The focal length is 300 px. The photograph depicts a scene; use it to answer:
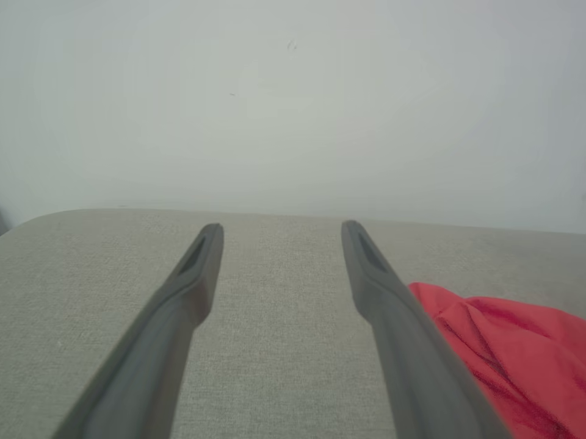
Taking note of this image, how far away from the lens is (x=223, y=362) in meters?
0.24

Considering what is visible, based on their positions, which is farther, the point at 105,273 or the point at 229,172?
the point at 229,172

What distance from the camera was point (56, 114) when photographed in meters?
0.56

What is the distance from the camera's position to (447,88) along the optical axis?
56.5 cm

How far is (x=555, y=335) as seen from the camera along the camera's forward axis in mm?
250

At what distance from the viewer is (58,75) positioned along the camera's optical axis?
1.744 feet

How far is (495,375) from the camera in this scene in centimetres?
23.3

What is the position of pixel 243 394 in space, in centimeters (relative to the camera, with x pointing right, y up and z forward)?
(-3.8, -13.1, 22.5)

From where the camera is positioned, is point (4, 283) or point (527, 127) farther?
point (527, 127)

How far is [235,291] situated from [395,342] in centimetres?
26.8

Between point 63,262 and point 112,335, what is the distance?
0.14 meters

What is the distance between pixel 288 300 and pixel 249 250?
0.334ft

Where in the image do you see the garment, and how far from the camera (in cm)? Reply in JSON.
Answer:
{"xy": [553, 366], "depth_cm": 22.5}

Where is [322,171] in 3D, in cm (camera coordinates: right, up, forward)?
(6.2, 10.5, 63.7)

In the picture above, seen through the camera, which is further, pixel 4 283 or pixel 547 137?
pixel 547 137

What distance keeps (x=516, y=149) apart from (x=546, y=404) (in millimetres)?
594

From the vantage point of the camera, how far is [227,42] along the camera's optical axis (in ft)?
1.70

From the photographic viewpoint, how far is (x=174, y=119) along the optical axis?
22.74 inches
